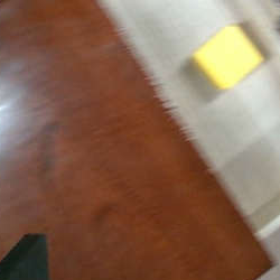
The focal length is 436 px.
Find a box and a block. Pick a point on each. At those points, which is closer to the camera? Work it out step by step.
Box: pixel (41, 156), depth ≈ 37.7 cm
Block: pixel (228, 57), depth ≈ 45.1 cm
Depths: 37.7 < 45.1
Closer to the camera: box
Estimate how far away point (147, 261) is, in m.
0.395
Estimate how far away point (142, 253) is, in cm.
39.4
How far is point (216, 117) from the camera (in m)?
0.488
